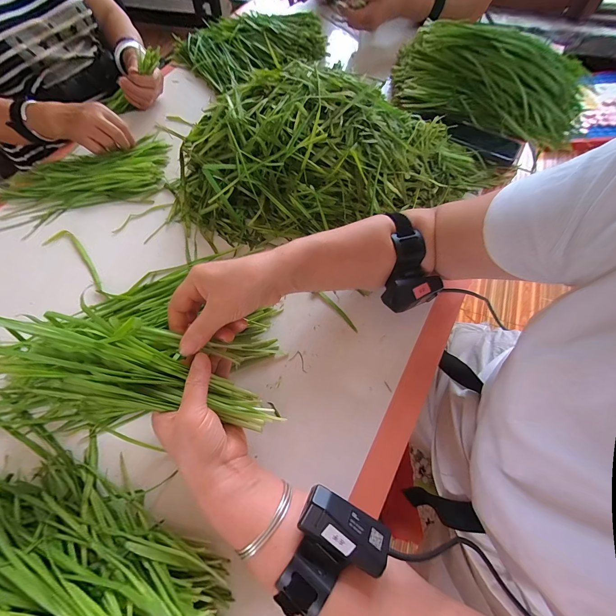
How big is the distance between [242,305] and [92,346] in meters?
0.13

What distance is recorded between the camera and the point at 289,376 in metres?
0.36

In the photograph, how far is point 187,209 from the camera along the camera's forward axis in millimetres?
483

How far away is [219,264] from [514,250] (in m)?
0.26

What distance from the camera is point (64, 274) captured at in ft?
1.50

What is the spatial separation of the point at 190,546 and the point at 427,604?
0.21m

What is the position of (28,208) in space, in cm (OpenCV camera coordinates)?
(-49.3, -17.5, 52.1)

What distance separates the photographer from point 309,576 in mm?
226

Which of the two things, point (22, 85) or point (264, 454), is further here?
point (22, 85)

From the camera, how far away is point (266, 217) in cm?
46.0

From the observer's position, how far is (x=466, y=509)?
1.125ft

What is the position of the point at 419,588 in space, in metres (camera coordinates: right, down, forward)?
(0.091, 0.228, 0.240)

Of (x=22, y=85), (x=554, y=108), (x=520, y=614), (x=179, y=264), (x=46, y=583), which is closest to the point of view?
(x=46, y=583)

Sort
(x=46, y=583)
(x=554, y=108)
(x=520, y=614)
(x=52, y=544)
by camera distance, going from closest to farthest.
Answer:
(x=46, y=583) → (x=52, y=544) → (x=520, y=614) → (x=554, y=108)

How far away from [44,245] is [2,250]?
3.07 inches

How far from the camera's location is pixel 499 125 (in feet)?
1.64

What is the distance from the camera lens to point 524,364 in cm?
24.3

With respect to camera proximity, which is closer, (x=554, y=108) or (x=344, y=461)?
(x=344, y=461)

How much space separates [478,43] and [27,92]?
866mm

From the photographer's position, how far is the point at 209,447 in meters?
0.26

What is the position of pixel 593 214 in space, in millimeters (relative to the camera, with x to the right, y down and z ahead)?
(185, -60, 191)

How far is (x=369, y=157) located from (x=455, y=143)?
149mm

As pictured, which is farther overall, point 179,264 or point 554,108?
point 554,108
